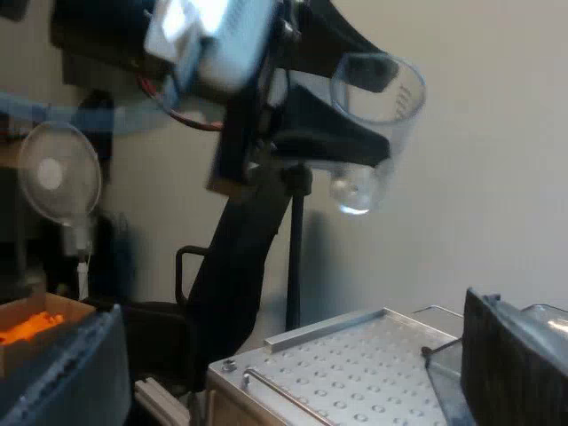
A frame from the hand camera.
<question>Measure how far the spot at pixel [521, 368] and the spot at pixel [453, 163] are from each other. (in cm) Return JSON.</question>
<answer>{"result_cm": 98.0}</answer>
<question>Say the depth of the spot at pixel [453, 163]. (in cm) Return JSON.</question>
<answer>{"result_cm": 102.0}</answer>
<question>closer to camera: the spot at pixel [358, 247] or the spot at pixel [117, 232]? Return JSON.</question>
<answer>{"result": "spot at pixel [358, 247]"}</answer>
